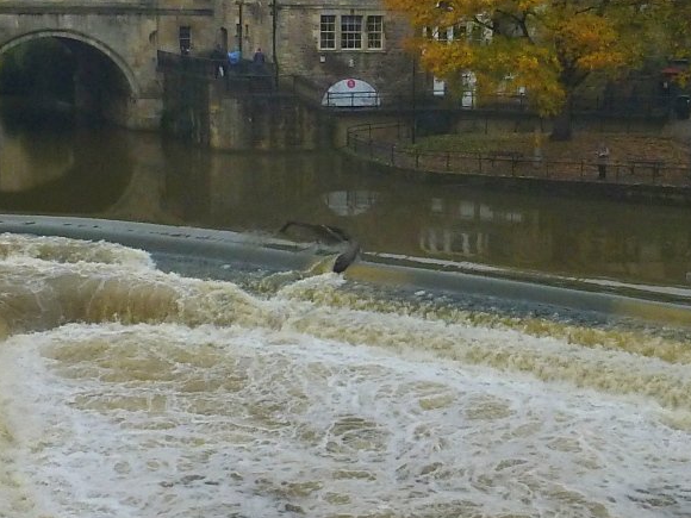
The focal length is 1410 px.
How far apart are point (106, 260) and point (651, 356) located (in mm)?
11344

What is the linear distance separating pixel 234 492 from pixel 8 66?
4569 cm

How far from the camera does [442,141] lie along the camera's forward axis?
4079 cm

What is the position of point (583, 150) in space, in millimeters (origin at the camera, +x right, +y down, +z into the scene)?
(6528, -2977, 38311)

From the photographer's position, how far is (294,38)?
149ft

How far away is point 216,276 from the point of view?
2639cm

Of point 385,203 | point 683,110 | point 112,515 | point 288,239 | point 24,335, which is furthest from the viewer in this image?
point 683,110

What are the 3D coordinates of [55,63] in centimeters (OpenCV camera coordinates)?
(-1186, -803, 5807)

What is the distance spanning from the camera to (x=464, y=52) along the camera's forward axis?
37.5 metres

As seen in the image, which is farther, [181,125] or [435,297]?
[181,125]

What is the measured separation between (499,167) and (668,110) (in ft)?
25.7

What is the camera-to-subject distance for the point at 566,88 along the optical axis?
3812cm

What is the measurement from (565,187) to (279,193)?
758 cm

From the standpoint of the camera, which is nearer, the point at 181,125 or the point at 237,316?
the point at 237,316

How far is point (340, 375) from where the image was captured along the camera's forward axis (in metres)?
21.2

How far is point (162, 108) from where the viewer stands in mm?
49076

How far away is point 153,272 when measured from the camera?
2660 cm

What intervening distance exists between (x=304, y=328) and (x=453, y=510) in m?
7.59

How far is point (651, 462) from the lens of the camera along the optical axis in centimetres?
1789

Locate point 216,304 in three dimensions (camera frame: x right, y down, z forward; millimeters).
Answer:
(-2211, 767, 24443)

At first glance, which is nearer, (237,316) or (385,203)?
(237,316)

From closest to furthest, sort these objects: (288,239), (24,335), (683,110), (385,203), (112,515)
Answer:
(112,515), (24,335), (288,239), (385,203), (683,110)

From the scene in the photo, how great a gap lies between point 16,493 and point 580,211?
20.1 metres
